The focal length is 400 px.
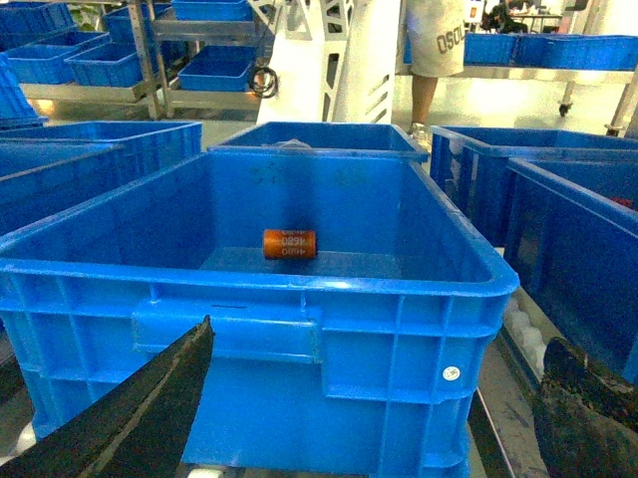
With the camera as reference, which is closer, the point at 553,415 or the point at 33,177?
the point at 553,415

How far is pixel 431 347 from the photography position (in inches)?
9.02

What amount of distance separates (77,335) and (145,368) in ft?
0.621

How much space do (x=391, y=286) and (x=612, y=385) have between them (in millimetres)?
136

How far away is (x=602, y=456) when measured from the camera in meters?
0.074

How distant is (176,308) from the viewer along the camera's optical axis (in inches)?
8.61

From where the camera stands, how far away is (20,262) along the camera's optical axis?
0.223 meters

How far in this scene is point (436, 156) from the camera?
0.940 meters

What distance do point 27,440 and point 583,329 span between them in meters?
0.528

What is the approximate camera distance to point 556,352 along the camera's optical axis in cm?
9.4

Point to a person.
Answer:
[436,38]

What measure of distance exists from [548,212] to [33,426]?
0.547 m

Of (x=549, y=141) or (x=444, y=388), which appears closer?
(x=444, y=388)

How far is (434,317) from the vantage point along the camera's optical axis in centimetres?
22.0

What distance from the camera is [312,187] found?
2.005 ft

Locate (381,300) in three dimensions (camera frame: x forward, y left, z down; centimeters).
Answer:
(21.5, -3.0, 2.8)

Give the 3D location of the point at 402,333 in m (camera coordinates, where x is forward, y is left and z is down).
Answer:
(0.220, -0.042, 0.047)

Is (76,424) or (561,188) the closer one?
(76,424)
